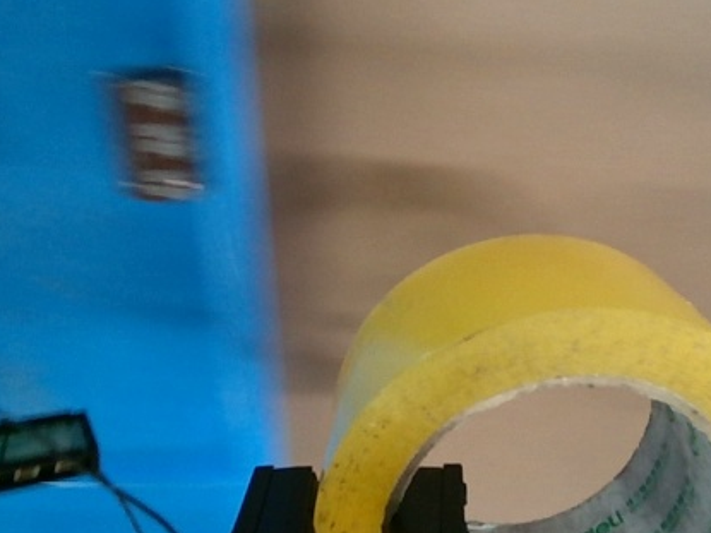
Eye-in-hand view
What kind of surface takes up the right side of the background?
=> A plain light brown surface
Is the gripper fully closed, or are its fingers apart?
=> Its fingers are apart, with the side of a ring-shaped object between them.
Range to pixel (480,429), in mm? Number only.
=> 320
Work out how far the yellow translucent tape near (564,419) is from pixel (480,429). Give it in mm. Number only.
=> 41
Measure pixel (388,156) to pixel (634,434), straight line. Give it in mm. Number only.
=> 188
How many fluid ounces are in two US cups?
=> Two US cups hold 16 US fluid ounces.
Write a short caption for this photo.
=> Gripper holding a roll of yellow tape
